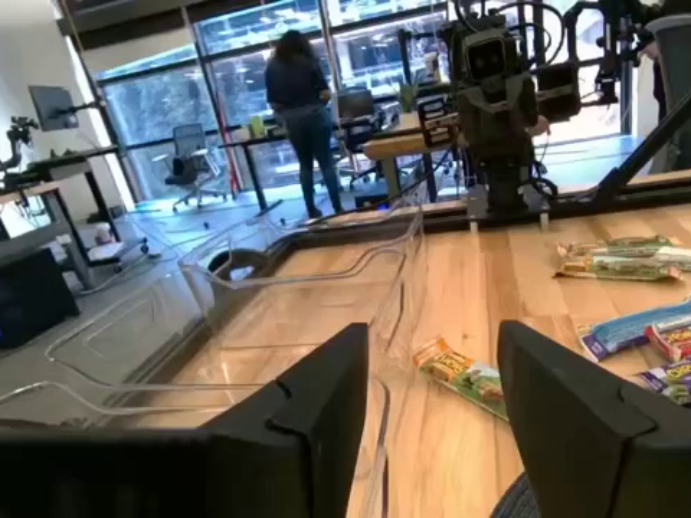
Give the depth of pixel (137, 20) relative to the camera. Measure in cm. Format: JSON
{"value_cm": 501.3}
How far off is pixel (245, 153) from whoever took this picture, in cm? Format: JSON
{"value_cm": 479.9}
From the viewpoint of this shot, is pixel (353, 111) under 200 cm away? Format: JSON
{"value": false}
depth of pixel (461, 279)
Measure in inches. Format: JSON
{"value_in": 22.0}
